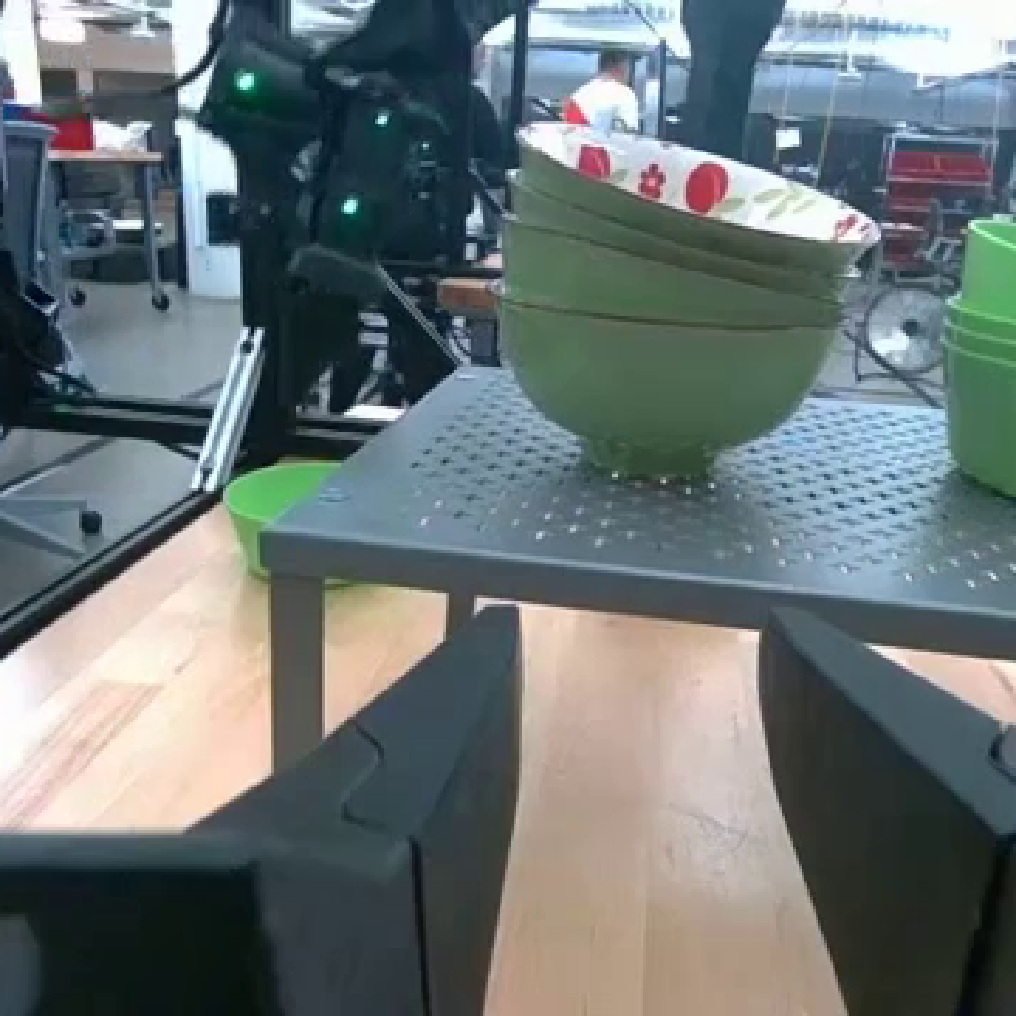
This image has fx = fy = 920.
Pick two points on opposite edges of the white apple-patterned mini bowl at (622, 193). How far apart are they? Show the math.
True size ≈ 11.6 cm
Edge pixels: (521, 148), (871, 248)
Size in pixels = sqrt((871 - 521)^2 + (248 - 148)^2) = 364 px
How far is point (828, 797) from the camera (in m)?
0.083
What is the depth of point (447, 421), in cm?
36.2
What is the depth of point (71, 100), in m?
3.444
